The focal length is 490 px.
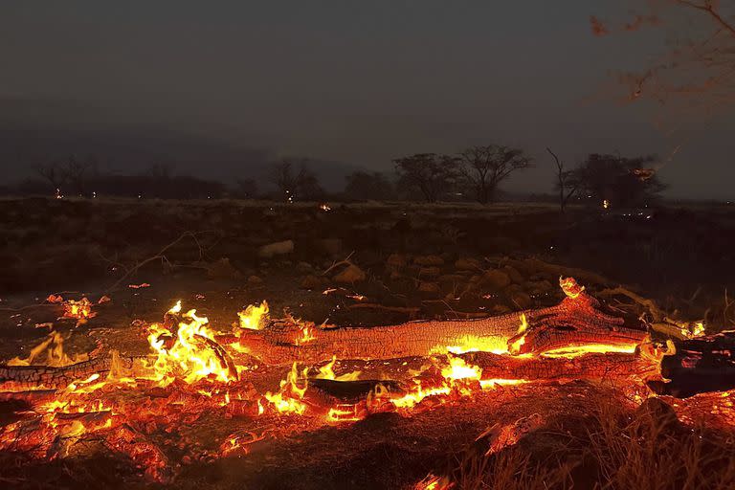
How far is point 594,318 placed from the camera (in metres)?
4.54

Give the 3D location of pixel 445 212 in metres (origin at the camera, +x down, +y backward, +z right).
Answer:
(-1.79, -27.17, 4.35)

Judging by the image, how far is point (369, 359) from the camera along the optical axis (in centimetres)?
476

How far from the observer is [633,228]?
13.8 metres

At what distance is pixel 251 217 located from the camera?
18562mm

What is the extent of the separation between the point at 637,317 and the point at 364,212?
16632mm

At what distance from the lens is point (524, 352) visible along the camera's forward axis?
4.42 metres

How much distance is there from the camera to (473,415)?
11.5 ft

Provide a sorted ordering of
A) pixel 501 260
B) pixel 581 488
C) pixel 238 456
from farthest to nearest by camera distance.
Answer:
pixel 501 260 > pixel 238 456 > pixel 581 488

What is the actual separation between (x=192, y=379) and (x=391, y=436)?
173 cm

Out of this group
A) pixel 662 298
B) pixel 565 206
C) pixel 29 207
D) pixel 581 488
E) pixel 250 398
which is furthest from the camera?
pixel 565 206

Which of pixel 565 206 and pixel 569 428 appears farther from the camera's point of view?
pixel 565 206

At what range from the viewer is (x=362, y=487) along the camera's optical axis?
8.86ft

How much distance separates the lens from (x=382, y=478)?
2.78 m

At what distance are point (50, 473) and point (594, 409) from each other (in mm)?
3486

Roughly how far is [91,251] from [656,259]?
11574 mm

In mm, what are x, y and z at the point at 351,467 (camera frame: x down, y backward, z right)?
(1315, -2879, -93)

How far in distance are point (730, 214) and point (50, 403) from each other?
3201cm

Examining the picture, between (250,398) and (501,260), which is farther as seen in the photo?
(501,260)

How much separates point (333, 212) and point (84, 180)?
5078cm

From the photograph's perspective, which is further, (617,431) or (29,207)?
(29,207)

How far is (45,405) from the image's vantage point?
3521mm

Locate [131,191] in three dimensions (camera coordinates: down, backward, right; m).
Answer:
(-6.41, -58.75, -28.46)
